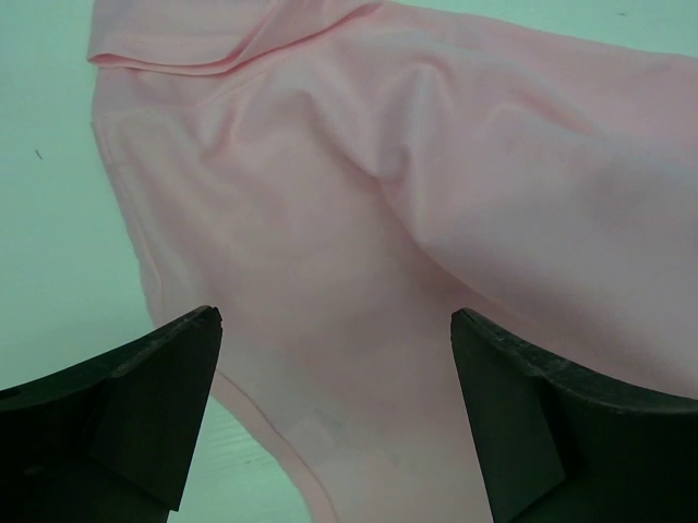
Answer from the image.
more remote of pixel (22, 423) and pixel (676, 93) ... Pixel (676, 93)
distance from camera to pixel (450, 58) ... 24.7 centimeters
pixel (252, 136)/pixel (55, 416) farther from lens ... Pixel (252, 136)
